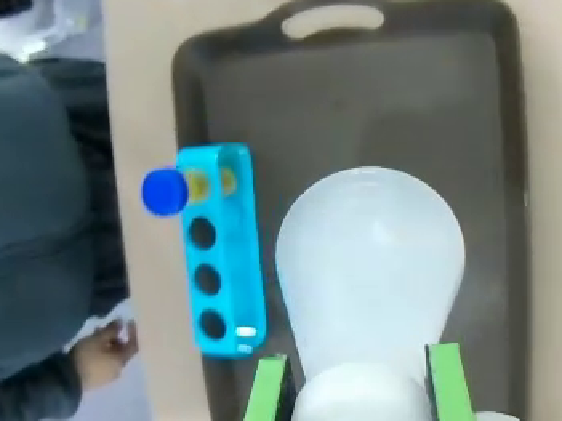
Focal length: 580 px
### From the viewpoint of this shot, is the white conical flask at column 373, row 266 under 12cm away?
nope

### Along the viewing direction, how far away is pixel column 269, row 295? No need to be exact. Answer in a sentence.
The depth is 51cm.

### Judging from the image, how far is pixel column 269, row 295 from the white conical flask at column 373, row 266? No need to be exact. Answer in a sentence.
That's roughly 32cm.

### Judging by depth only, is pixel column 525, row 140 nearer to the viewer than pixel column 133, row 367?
yep

